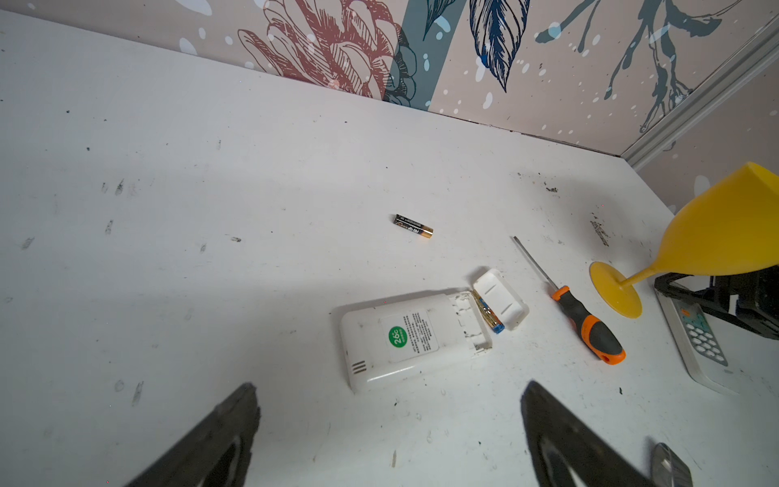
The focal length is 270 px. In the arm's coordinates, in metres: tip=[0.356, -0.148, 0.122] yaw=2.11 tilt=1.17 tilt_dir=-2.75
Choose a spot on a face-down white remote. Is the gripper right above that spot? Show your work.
Face-down white remote: at (401, 337)
Spot straight below the gripper: (330, 433)
Gap right in the picture: about 0.044 m
Gap up in the picture: about 0.056 m
Picture right, in the arm's axes = (cos(yaw), sin(yaw)) = (cos(2.11), sin(2.11)) = (-0.513, 0.858)
Picture up, in the arm's axes = (-sin(yaw), cos(yaw)) = (-0.858, -0.513)
Move = gap right * picture right + gap up * picture up = 0.044 * (-0.513, 0.858) + 0.056 * (-0.858, -0.513) = (-0.071, 0.009) m
Target = tip + move = (0.356, -0.148) + (-0.071, 0.009) = (0.285, -0.139) m
Length of the move = sqrt((-0.071)^2 + 0.009^2) = 0.072 m
Lined up (within 0.02 m)? 0.072 >= 0.02, so no
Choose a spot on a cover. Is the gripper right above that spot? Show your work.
Cover: at (501, 298)
Spot straight below the gripper: (330, 433)
Gap right in the picture: about 0.162 m
Gap up in the picture: about 0.111 m
Picture right, in the arm's axes = (cos(yaw), sin(yaw)) = (cos(2.11), sin(2.11)) = (-0.513, 0.858)
Picture up, in the arm's axes = (-sin(yaw), cos(yaw)) = (-0.858, -0.513)
Move = gap right * picture right + gap up * picture up = 0.162 * (-0.513, 0.858) + 0.111 * (-0.858, -0.513) = (-0.178, 0.082) m
Target = tip + move = (0.356, -0.148) + (-0.178, 0.082) = (0.178, -0.066) m
Length of the move = sqrt((-0.178)^2 + 0.082^2) = 0.196 m
Lined up (within 0.02 m)? 0.196 >= 0.02, so no
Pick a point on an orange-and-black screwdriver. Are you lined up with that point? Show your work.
Orange-and-black screwdriver: at (590, 327)
Spot straight below the gripper: (330, 433)
Gap right in the picture: about 0.250 m
Gap up in the picture: about 0.087 m
Picture right, in the arm's axes = (cos(yaw), sin(yaw)) = (cos(2.11), sin(2.11)) = (-0.513, 0.858)
Picture up, in the arm's axes = (-sin(yaw), cos(yaw)) = (-0.858, -0.513)
Move = gap right * picture right + gap up * picture up = 0.250 * (-0.513, 0.858) + 0.087 * (-0.858, -0.513) = (-0.203, 0.170) m
Target = tip + move = (0.356, -0.148) + (-0.203, 0.170) = (0.153, 0.022) m
Length of the move = sqrt((-0.203)^2 + 0.170^2) = 0.265 m
Lined up (within 0.02 m)? 0.265 >= 0.02, so no
